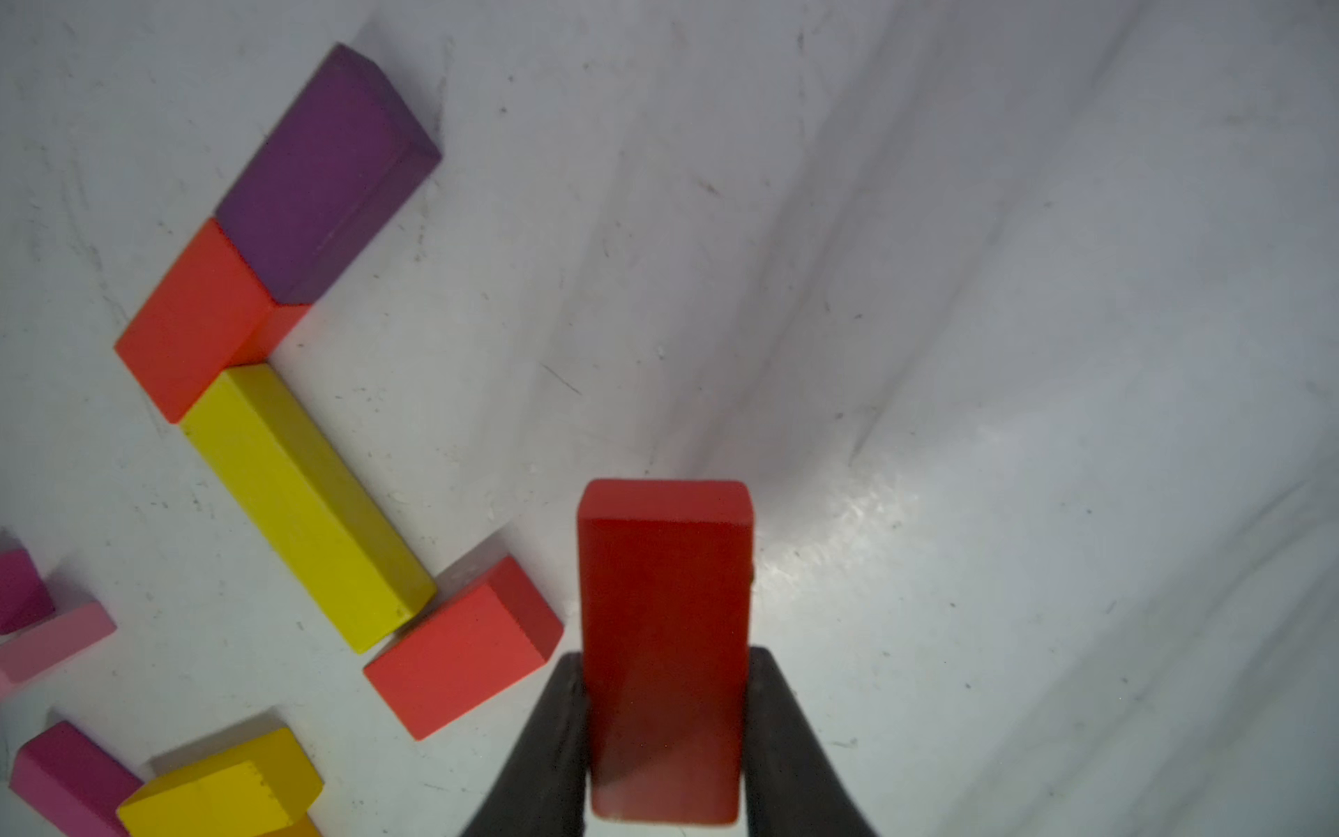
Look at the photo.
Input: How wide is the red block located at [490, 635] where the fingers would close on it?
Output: Approx. 3.1 centimetres
